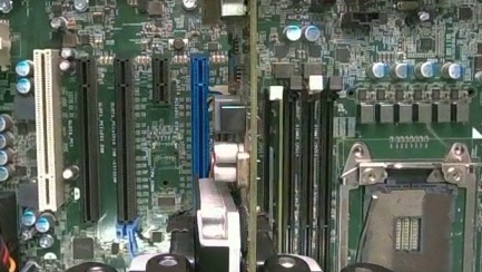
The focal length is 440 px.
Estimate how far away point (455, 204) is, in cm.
24.4
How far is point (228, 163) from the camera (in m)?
0.138
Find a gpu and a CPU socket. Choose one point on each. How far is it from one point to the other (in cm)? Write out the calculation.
Gpu: pixel (249, 156), depth ≈ 12.7 cm
CPU socket: pixel (405, 223), depth ≈ 24.5 cm
Gap in the image plane ≈ 11.7 cm
Depth gap = 24.5 - 12.7 = 11.8 cm
Distance = √(gap in the image plane² + depth gap²) = √(11.7² + 11.8²) = 16.6 cm
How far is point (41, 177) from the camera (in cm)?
23.2
